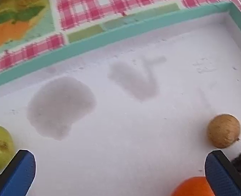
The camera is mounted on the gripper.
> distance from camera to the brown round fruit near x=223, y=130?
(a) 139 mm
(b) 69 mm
(a) 139 mm
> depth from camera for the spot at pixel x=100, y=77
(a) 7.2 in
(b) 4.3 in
(a) 7.2 in
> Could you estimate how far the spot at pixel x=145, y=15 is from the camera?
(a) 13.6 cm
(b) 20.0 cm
(b) 20.0 cm
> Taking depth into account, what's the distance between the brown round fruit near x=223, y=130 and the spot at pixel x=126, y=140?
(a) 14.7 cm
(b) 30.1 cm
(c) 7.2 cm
(c) 7.2 cm
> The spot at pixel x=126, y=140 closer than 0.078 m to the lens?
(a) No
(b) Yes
(a) No
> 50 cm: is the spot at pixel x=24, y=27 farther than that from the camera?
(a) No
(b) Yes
(a) No
